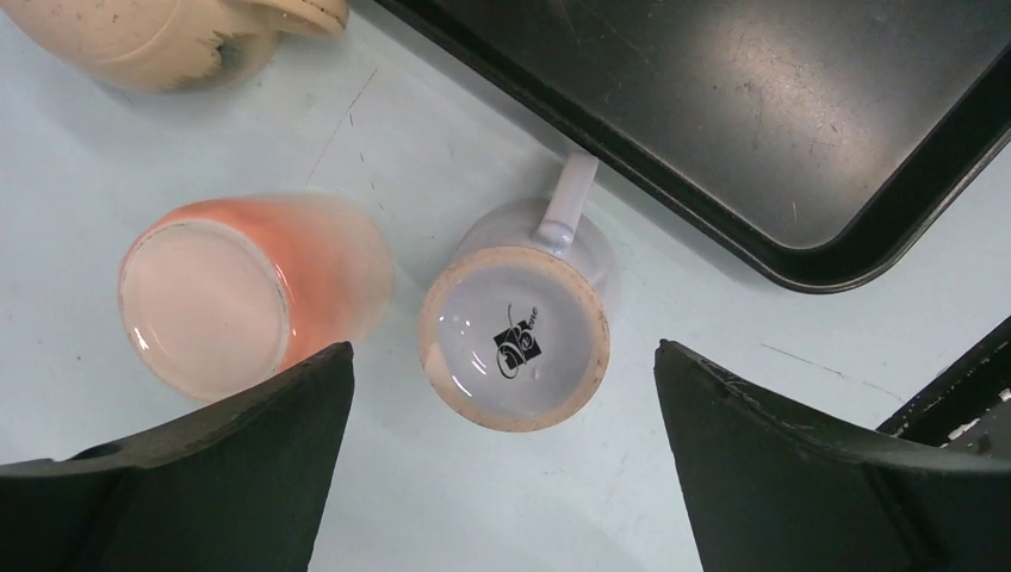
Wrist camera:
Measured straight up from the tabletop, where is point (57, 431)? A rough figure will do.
Relative to the tabletop, the height of point (57, 431) is 0 centimetres.
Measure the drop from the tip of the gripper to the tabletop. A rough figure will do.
To bring its tips level with the tabletop, the hand must descend 12 centimetres.
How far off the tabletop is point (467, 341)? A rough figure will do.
Measured up from the tabletop, point (467, 341) is at 9 centimetres.
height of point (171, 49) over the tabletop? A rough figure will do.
Relative to the tabletop, the height of point (171, 49) is 6 centimetres.
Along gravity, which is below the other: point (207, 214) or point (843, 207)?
Of point (207, 214) and point (843, 207), point (843, 207) is lower.
